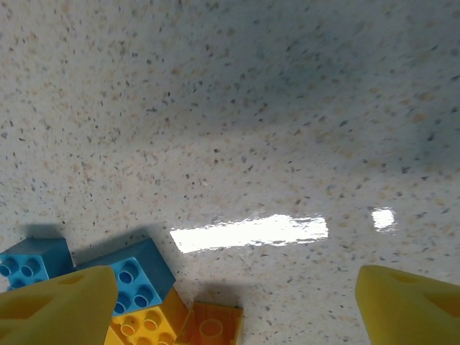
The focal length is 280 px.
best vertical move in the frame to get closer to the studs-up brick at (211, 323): down
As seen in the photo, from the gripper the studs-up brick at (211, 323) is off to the left.
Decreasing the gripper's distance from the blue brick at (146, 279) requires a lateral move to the left.
